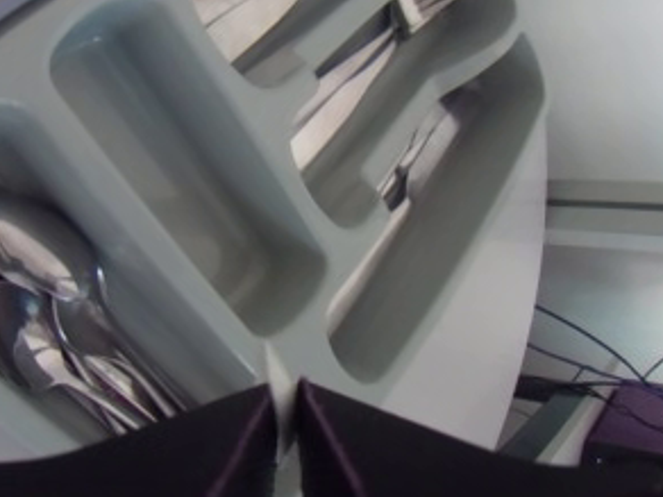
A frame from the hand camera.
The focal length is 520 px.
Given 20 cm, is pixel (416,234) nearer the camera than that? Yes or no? no
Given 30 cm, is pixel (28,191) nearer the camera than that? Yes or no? yes
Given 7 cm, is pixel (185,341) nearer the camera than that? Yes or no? no
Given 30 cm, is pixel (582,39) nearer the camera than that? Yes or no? no
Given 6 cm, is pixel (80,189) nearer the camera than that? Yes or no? no
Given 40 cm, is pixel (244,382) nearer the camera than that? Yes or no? yes
